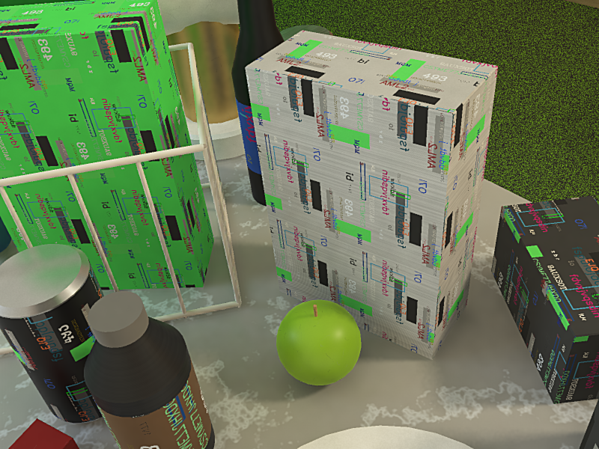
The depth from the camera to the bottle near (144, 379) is 33.1 centimetres.
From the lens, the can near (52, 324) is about 36.8 centimetres away.
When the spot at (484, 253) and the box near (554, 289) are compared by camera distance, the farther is the spot at (484, 253).
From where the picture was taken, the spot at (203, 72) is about 64.8 centimetres away.
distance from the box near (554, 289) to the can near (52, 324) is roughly 32.3 centimetres
